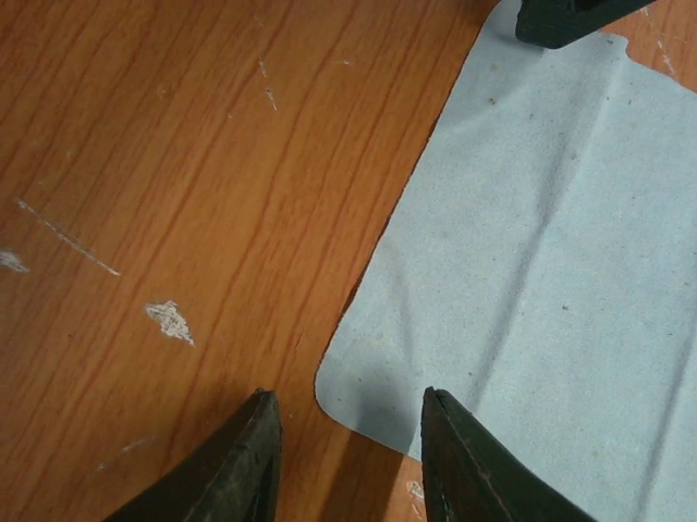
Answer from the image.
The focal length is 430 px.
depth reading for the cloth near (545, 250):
12 cm
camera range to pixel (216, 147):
11 cm
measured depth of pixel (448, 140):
12 cm
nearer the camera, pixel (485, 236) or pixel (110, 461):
pixel (110, 461)
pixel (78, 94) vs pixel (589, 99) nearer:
pixel (78, 94)
